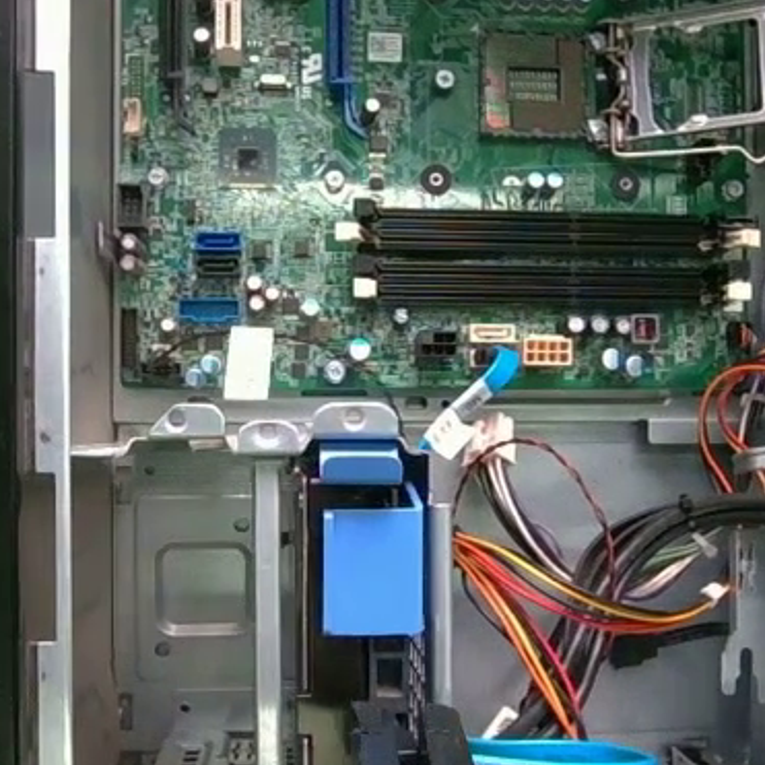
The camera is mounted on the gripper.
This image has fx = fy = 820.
**Can I get the width of the chip @ (533, 95)?**
4 cm

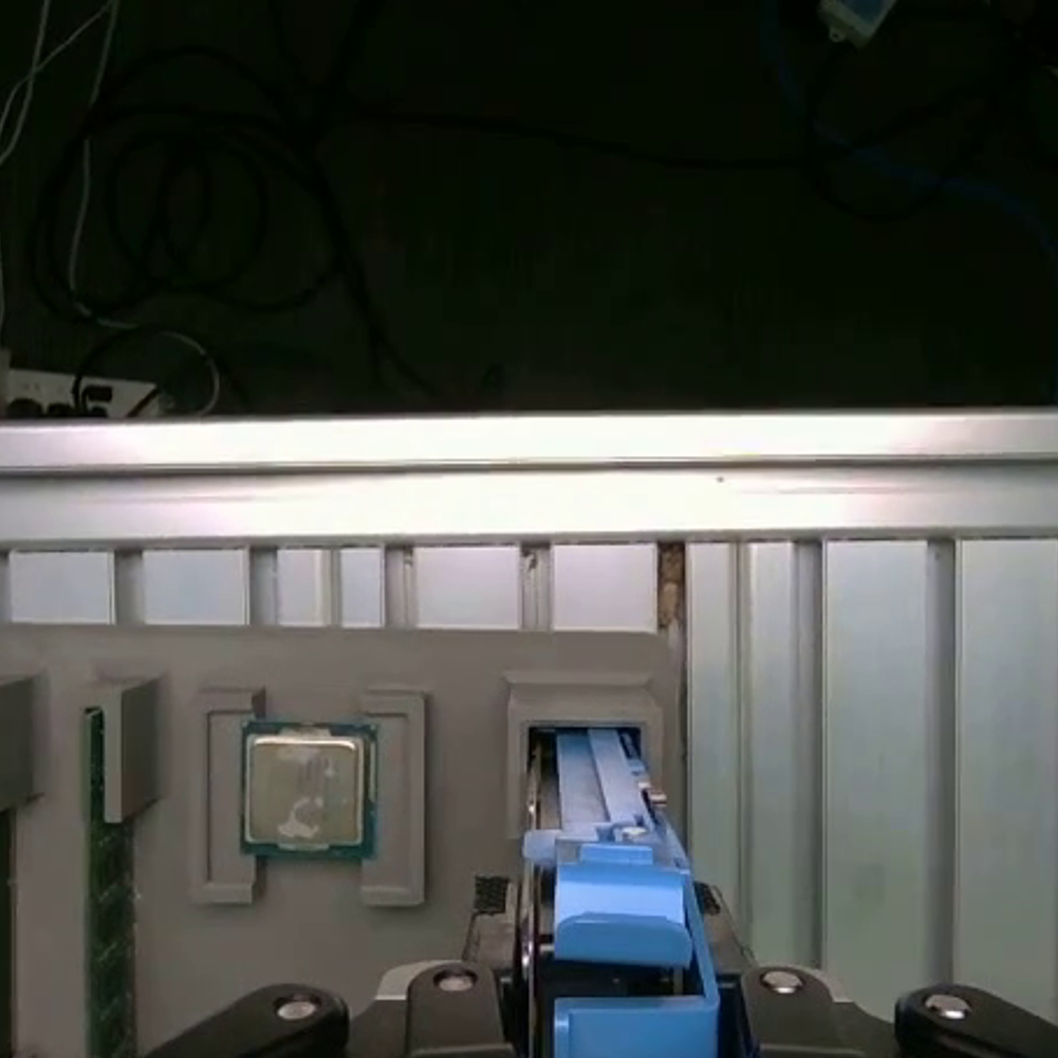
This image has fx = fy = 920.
**Can I get the width of the processor chip?**
3 cm

